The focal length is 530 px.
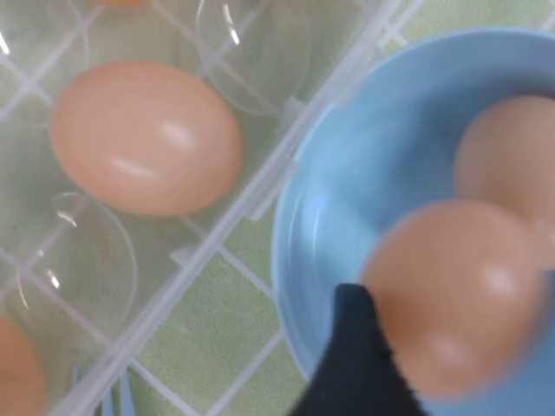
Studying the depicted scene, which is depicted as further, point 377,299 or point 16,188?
point 16,188

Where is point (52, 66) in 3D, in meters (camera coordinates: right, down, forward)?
(-0.079, -0.052, 0.186)

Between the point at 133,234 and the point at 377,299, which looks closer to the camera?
the point at 377,299

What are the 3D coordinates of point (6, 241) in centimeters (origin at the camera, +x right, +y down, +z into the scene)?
(-9.4, 1.0, 18.3)

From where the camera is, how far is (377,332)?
9.2 cm

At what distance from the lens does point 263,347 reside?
0.613ft

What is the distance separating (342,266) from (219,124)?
0.066 meters

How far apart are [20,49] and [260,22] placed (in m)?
0.085

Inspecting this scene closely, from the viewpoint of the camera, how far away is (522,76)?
0.169 m

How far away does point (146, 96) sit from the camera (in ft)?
0.502

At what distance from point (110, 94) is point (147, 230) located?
0.169ft

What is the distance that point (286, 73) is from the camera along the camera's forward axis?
191mm

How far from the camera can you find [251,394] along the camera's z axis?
0.185 metres

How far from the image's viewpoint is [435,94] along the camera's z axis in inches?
7.04

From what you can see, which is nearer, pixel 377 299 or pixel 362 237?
pixel 377 299

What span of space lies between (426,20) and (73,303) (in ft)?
0.527

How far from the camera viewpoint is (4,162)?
7.25 inches

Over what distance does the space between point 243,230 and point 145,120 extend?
57mm

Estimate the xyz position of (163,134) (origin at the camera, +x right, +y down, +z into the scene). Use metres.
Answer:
(-0.033, -0.023, 0.152)

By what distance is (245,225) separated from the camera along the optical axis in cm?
19.0

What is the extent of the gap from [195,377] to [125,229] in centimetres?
5.7
